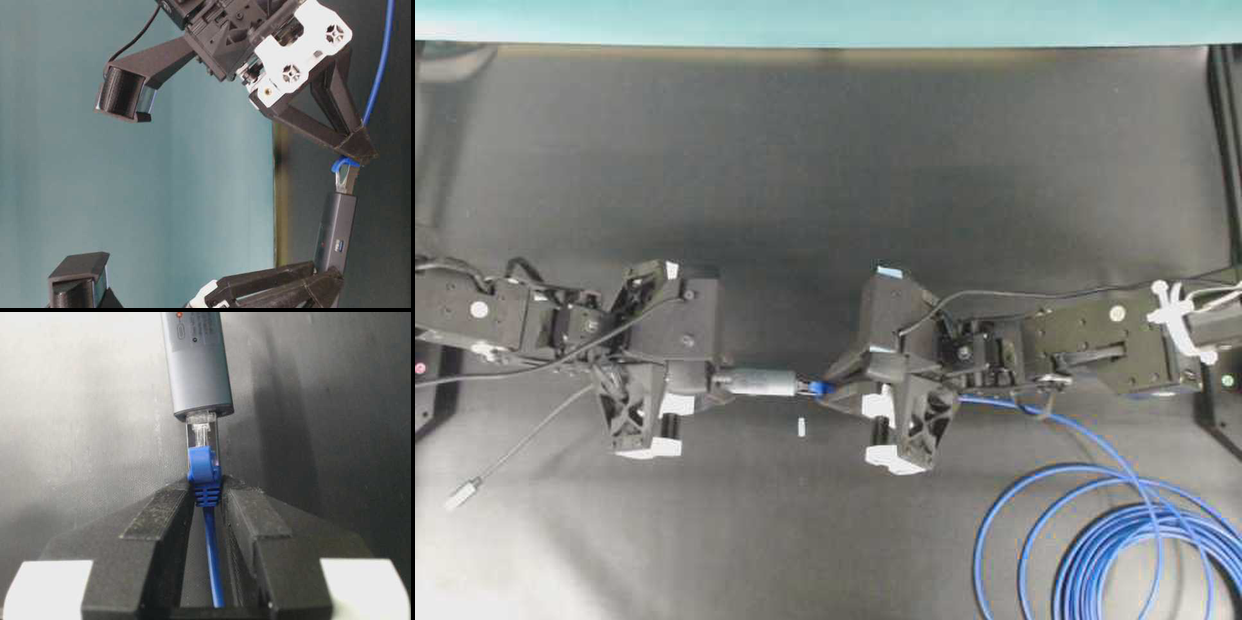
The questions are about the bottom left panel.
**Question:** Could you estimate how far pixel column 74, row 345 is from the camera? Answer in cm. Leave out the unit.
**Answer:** 27

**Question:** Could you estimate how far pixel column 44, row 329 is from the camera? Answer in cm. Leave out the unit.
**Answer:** 27

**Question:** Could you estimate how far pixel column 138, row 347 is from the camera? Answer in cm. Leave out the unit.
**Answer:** 26

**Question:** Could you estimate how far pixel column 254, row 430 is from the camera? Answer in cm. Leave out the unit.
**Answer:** 24

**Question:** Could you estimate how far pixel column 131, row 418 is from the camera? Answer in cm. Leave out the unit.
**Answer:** 25

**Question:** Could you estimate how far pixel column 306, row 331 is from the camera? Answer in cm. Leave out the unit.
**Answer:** 25

